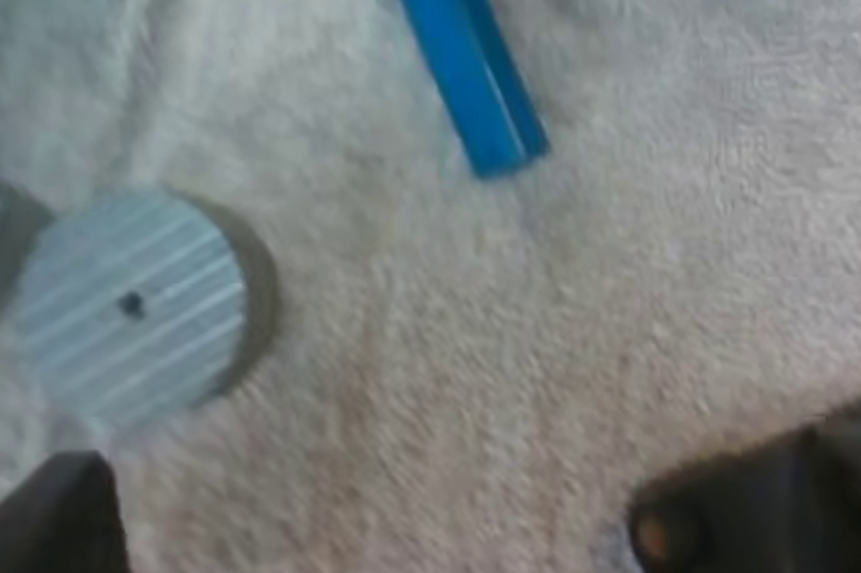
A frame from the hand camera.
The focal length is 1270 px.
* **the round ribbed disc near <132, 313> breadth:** 5 cm
